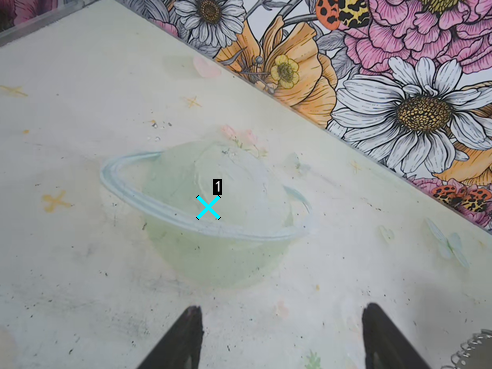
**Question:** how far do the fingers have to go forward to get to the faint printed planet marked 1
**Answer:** 21.5 cm

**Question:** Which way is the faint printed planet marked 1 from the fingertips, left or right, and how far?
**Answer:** 8.9 cm to the left

